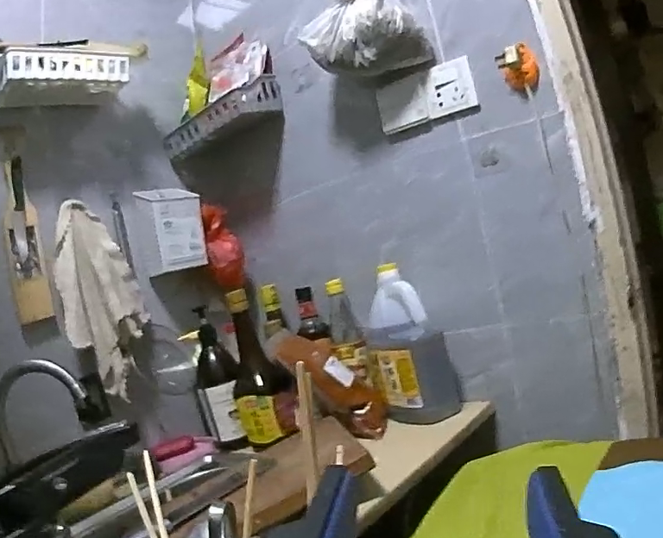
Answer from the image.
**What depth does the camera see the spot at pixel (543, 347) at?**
75.3 cm

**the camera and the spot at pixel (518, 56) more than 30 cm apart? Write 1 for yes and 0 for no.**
1

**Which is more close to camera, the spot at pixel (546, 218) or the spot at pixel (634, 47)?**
the spot at pixel (546, 218)

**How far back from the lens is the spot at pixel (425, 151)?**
83.5 cm

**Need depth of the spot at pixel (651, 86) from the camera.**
163.3 cm

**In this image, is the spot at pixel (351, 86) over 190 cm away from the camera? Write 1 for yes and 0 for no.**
0

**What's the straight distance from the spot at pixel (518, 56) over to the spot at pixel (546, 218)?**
24.7 cm

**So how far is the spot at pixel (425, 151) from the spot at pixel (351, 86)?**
19.3 cm

